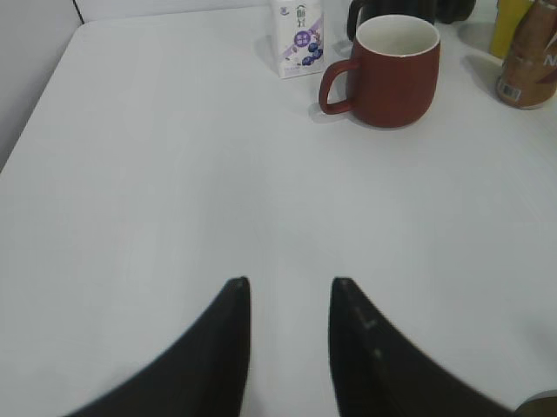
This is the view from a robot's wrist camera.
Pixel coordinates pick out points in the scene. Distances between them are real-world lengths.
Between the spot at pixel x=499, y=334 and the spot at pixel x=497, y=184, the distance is 5.6 inches.
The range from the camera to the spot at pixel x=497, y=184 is 14.9 inches.
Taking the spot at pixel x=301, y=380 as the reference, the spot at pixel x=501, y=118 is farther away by 6.3 inches.
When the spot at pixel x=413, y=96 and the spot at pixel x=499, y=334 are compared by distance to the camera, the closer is the spot at pixel x=499, y=334.
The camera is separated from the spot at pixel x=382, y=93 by 16.0 inches.
